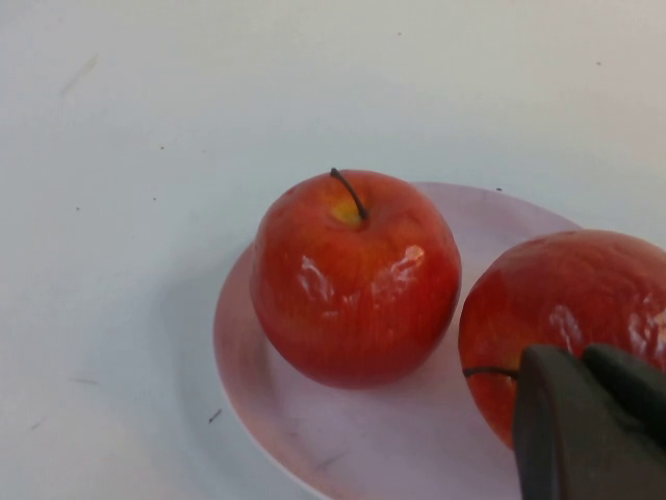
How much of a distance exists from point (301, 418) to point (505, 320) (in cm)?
8.8

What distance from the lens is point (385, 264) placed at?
0.209 meters

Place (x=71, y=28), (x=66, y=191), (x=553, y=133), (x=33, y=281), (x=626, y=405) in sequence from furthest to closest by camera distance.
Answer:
(x=71, y=28)
(x=553, y=133)
(x=66, y=191)
(x=33, y=281)
(x=626, y=405)

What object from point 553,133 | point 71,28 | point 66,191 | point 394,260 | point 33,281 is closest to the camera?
point 394,260

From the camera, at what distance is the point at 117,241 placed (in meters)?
0.313

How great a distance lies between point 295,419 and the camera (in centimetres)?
23.8

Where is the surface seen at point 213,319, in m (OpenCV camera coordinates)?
(-0.050, 0.024, 0.275)

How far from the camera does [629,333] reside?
17.1 cm

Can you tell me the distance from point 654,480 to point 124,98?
408 mm

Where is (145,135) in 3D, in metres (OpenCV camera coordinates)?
(-0.111, -0.077, 0.383)

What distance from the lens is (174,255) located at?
0.306 metres

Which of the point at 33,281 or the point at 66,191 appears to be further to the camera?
the point at 66,191

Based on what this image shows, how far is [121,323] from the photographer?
0.274m

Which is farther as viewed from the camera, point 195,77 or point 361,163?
point 195,77

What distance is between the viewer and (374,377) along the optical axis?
0.737 feet

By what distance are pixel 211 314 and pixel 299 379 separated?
5.4 cm

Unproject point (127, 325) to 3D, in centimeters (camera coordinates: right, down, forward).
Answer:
(-8.7, 2.6, 27.3)

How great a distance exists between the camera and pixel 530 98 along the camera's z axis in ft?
1.404

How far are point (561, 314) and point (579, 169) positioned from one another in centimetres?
21.3

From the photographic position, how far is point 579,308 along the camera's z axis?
0.179m

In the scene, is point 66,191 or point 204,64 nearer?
point 66,191

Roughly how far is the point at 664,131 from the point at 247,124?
262 mm

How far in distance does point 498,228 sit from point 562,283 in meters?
0.132
